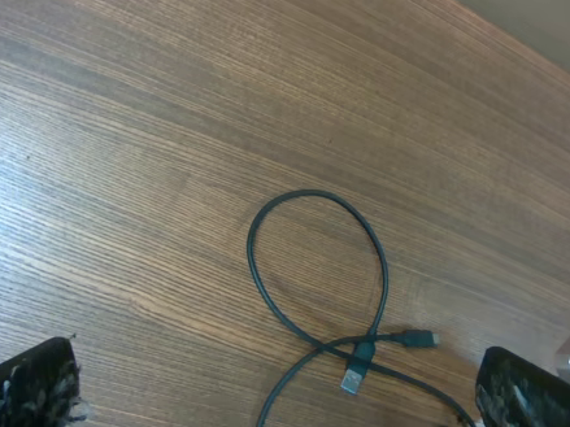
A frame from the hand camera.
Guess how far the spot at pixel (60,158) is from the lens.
About 27.4 cm
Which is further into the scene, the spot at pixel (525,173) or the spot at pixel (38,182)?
The spot at pixel (525,173)
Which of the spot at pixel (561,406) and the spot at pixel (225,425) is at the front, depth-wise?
The spot at pixel (561,406)
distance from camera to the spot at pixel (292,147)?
About 33.1 cm
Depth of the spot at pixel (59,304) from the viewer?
About 25.7 cm
